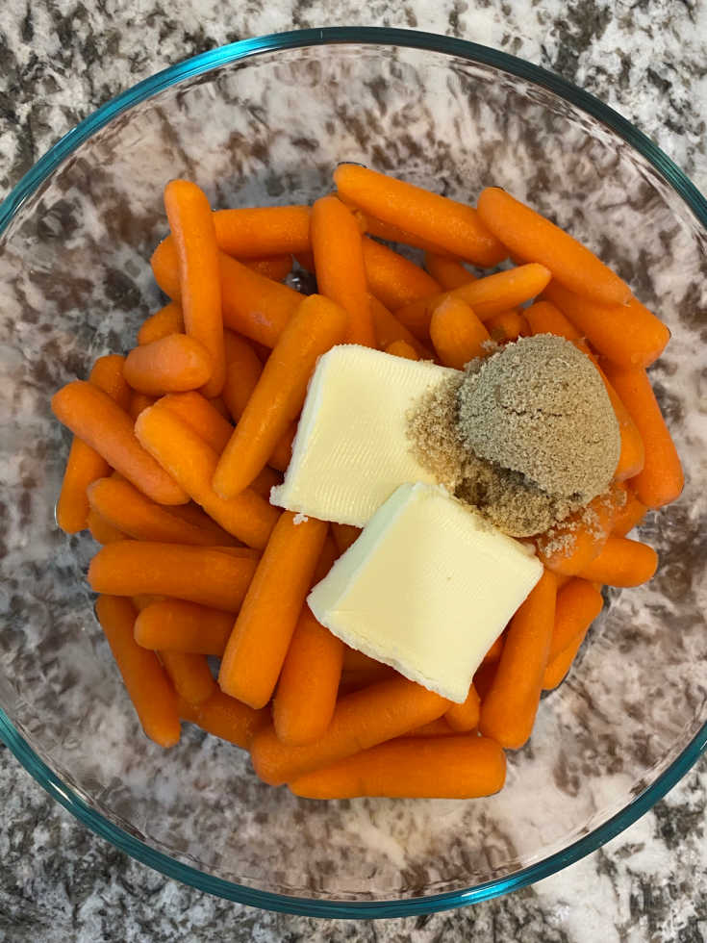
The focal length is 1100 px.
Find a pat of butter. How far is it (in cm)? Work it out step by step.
Pixel: (426, 588)
Endpoints: (315, 615), (538, 561)
Span in the image = √((538 - 315)² + (615 - 561)²) = 229 px
Physical span ≈ 5.7 cm
Distance = focal length · physical span / span in the image = 1100 · 5.7 / 229 = 27.4 cm
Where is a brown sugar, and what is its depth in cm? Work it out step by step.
Pixel: (489, 470)
Endpoints: (408, 418), (612, 470)
Span in the image = √((612 - 408)² + (470 - 418)²) = 211 px
Physical span ≈ 5.3 cm
Distance = focal length · physical span / span in the image = 1100 · 5.3 / 211 = 27.6 cm
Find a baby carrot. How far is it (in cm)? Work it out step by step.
Pixel: (411, 771)
Endpoints: (288, 784), (505, 761)
Span in the image = √((505 - 288)² + (784 - 761)²) = 218 px
Physical span ≈ 5.8 cm
Distance = focal length · physical span / span in the image = 1100 · 5.8 / 218 = 29.3 cm
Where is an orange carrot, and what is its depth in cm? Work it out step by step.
Pixel: (197, 274)
Endpoints: (184, 180), (216, 395)
Span in the image = √((216 - 184)² + (395 - 180)²) = 217 px
Physical span ≈ 5.6 cm
Distance = focal length · physical span / span in the image = 1100 · 5.6 / 217 = 28.4 cm
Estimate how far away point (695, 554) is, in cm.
31.8
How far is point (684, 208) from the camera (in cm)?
31.2
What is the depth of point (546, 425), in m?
0.263
